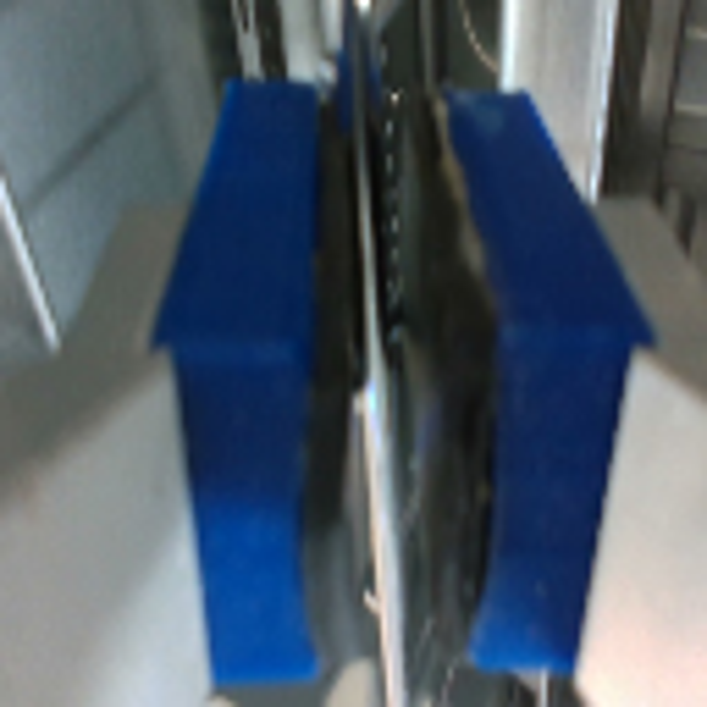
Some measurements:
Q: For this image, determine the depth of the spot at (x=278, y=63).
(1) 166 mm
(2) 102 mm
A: 1
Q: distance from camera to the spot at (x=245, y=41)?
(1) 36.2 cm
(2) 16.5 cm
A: 2
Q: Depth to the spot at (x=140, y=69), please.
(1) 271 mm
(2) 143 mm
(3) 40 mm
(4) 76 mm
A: 2
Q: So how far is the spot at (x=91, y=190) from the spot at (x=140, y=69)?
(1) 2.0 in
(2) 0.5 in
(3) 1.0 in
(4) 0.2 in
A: 3
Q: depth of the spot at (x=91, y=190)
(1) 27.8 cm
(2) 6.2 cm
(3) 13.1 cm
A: 3
